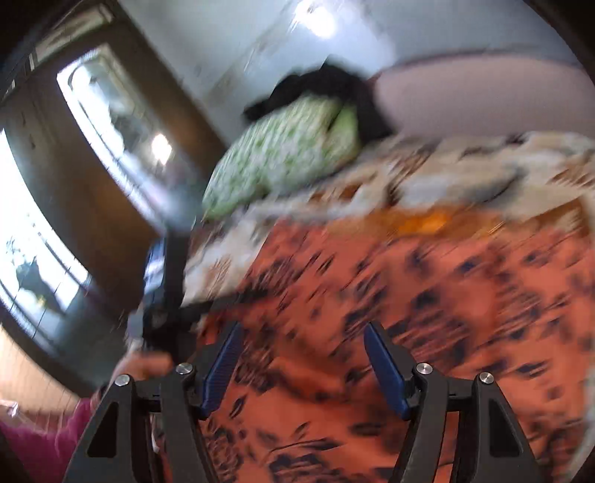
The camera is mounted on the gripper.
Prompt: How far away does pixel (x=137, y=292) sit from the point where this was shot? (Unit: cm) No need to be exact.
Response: Close to 91 cm.

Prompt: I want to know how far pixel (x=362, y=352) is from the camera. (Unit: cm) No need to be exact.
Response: Somewhere near 18 cm.

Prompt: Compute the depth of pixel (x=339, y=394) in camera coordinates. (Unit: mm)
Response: It's roughly 168 mm from the lens.

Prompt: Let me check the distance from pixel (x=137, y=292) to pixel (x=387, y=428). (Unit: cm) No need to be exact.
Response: About 117 cm apart.

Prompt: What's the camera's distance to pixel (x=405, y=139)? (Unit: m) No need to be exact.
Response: It's roughly 0.42 m from the lens.

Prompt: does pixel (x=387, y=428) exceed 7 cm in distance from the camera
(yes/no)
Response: yes

